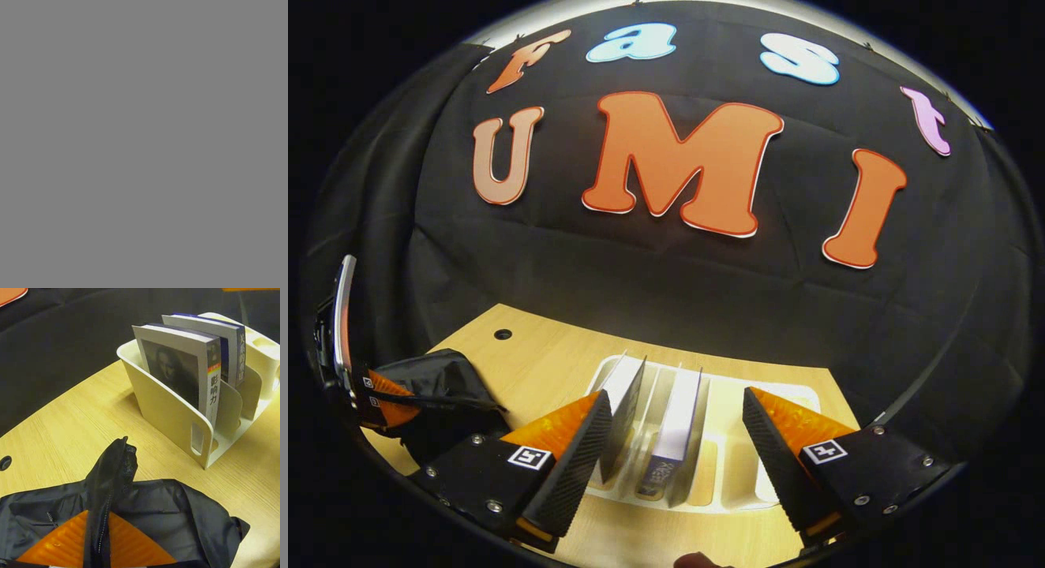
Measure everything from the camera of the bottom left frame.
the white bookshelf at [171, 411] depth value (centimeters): 33.5
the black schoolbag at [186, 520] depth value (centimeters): 27.9
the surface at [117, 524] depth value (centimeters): 11.4
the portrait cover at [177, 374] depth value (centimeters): 30.5
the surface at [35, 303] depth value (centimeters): 36.2
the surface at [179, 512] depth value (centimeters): 28.9
